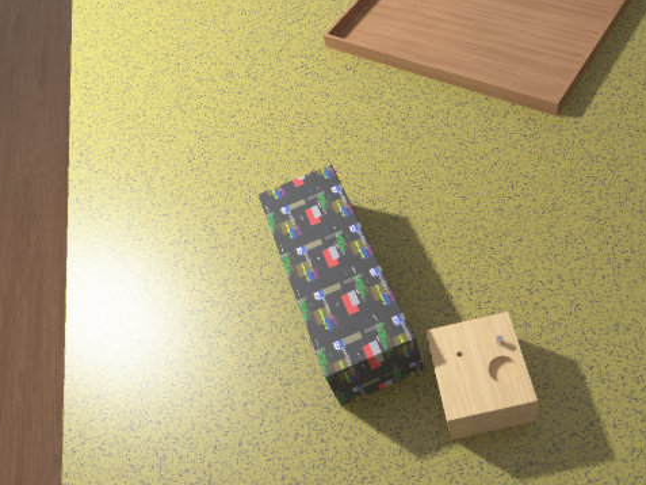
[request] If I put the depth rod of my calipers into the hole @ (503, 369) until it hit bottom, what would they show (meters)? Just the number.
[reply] 0.005
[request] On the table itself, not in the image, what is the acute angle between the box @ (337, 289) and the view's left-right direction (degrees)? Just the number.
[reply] 71
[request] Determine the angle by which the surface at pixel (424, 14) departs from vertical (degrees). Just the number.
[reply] 90
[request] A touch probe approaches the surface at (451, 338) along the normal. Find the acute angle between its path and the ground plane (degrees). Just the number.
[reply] 90
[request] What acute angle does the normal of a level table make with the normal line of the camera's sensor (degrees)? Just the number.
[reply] 38
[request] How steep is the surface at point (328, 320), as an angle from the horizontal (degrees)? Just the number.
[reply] 0
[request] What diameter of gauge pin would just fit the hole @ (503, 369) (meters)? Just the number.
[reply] 0.022
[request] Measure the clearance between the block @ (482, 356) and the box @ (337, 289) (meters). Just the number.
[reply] 0.009
